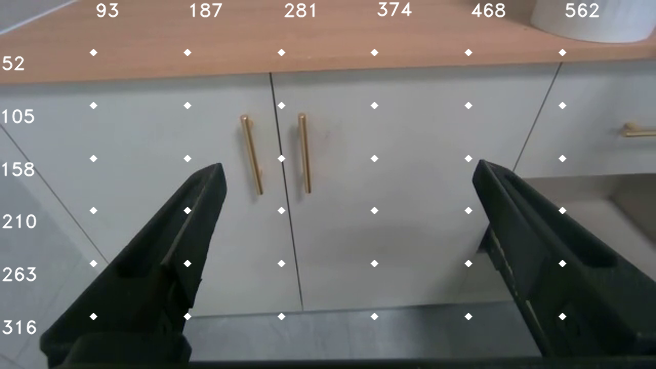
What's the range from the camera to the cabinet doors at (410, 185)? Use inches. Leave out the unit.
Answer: 22.9
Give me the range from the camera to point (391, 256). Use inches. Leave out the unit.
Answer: 28.7
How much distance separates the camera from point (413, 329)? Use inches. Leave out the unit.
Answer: 36.8
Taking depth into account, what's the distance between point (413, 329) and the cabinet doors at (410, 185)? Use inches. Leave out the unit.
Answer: 21.4
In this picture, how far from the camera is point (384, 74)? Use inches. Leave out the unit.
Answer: 17.2
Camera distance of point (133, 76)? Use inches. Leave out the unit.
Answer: 16.4
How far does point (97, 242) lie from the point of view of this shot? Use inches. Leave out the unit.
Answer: 25.5
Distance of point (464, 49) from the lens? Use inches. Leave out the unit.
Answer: 16.9
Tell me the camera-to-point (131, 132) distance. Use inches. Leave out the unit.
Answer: 19.0
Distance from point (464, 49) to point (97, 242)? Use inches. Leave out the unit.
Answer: 28.4
